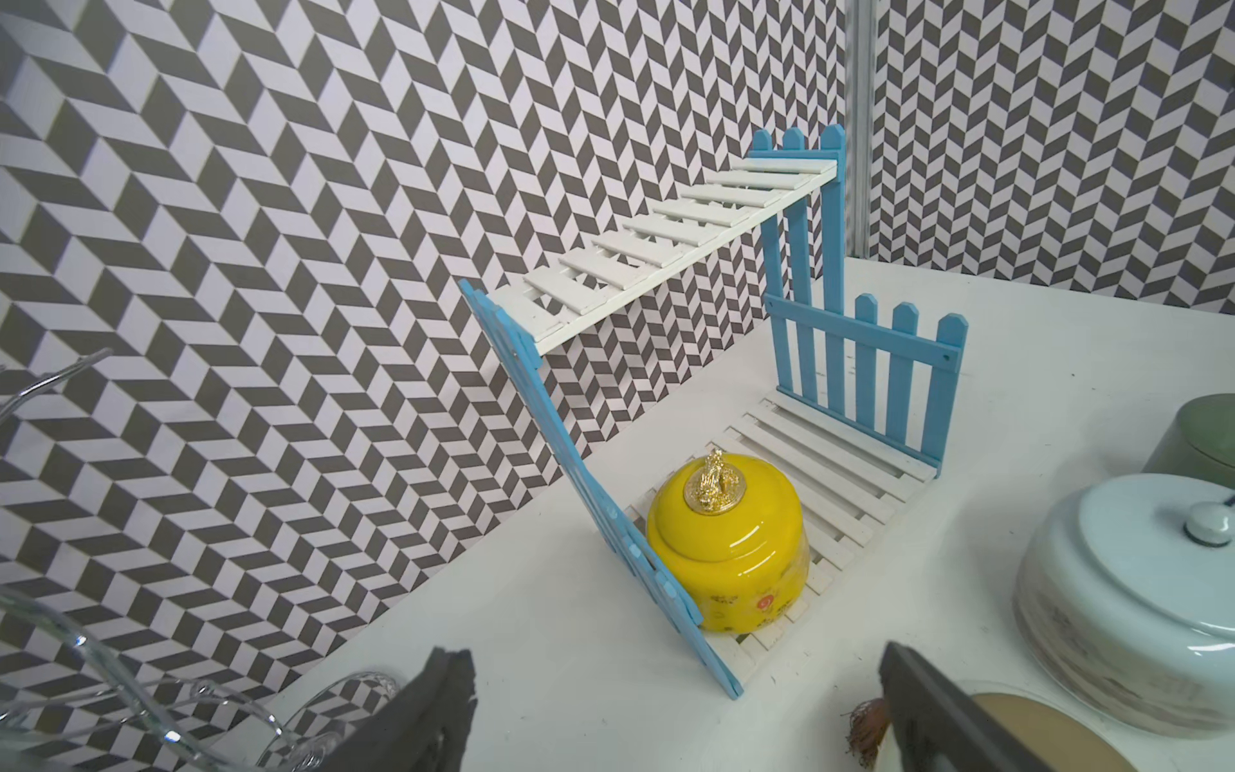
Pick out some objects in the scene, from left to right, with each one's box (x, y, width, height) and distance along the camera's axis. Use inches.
1. blue and white shelf: [462, 126, 505, 572]; 19.1 in
2. yellow ceramic jar: [646, 450, 164, 183]; 12.9 in

